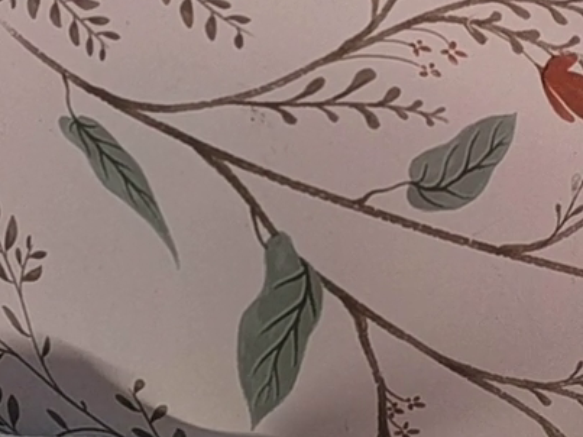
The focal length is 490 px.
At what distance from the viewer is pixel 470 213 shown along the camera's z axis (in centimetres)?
10.1

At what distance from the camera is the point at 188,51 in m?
0.102

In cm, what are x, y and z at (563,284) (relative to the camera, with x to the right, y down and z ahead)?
(6.2, 1.5, 10.0)

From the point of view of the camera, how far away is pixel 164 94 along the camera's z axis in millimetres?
101

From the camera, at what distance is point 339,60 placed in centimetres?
10.2

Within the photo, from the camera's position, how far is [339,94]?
0.102m

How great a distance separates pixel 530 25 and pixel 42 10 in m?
0.117

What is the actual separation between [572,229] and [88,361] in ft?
0.369

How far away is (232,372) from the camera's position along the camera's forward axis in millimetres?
99

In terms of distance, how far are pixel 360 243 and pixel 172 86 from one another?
5.2cm

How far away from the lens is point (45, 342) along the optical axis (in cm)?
9.9

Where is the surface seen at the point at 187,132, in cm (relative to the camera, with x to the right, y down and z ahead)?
(-2.2, -1.8, 10.1)

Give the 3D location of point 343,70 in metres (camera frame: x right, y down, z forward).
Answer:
(0.011, -0.032, 0.102)

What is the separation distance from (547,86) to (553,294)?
48mm

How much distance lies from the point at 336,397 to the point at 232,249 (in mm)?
38

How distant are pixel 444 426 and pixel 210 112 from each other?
8.5 cm

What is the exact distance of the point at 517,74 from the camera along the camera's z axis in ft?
0.335

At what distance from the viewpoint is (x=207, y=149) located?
101 mm
